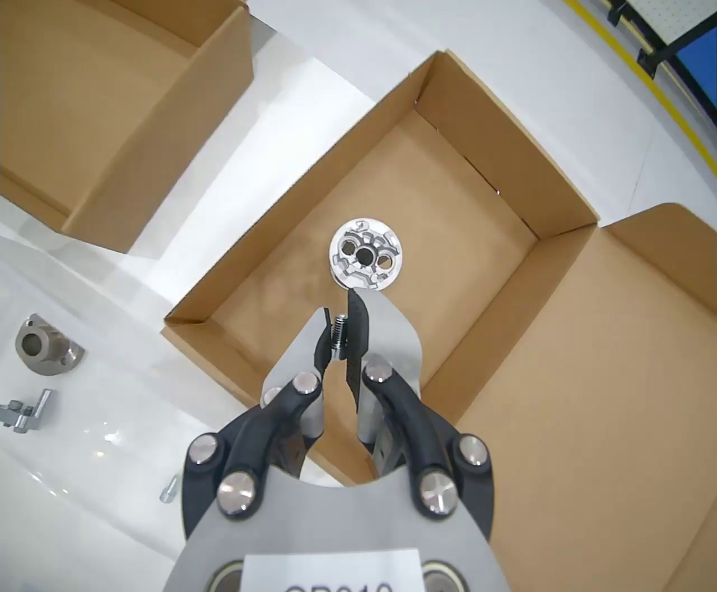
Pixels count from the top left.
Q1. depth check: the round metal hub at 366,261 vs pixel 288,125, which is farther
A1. pixel 288,125

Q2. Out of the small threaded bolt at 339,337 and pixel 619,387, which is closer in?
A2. the small threaded bolt at 339,337

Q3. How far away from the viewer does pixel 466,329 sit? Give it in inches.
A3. Depth: 11.2 inches.

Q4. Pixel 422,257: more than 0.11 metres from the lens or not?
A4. Yes

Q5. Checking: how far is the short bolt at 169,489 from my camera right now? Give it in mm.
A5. 235 millimetres or so.

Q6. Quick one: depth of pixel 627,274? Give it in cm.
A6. It's about 23.1 centimetres away.

